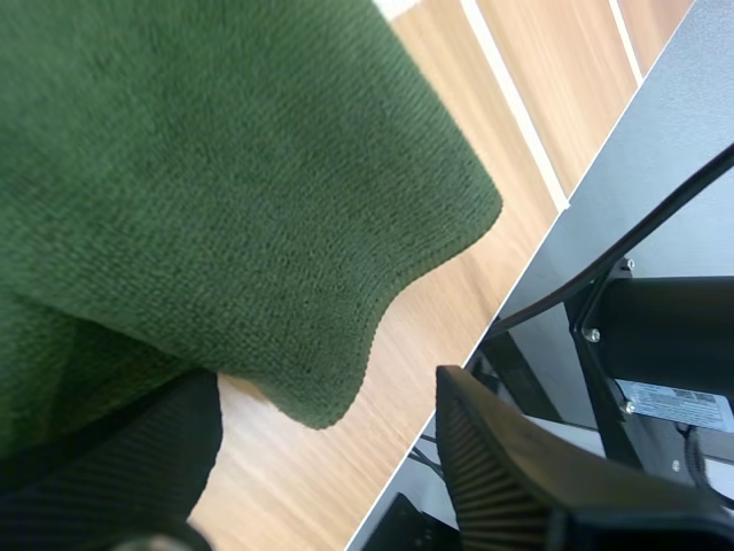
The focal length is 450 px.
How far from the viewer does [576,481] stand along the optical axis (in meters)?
0.062

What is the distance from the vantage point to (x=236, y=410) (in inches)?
5.43

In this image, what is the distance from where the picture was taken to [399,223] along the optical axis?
0.451 ft

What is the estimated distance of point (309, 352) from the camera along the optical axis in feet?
0.427

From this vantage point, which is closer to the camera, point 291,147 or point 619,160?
point 291,147

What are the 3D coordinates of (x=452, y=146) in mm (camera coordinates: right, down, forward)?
(24, -38, 134)

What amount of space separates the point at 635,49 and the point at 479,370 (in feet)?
3.472

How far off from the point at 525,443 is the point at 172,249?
91mm

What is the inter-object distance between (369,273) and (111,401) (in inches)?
3.09

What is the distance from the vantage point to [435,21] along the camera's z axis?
0.196 m

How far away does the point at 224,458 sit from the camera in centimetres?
13.5

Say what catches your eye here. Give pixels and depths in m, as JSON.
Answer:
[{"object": "white sticker", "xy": [676, 403], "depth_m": 0.268}, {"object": "black housing", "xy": [664, 328], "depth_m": 0.252}]

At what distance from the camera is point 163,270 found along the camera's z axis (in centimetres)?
11.0

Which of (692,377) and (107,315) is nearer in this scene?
(107,315)

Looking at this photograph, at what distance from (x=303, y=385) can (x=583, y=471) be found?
83mm

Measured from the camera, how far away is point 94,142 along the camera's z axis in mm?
103

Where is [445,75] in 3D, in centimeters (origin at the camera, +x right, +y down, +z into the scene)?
(3.2, -8.9, 20.0)

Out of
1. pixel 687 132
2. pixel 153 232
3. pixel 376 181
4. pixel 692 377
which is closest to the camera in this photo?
pixel 153 232
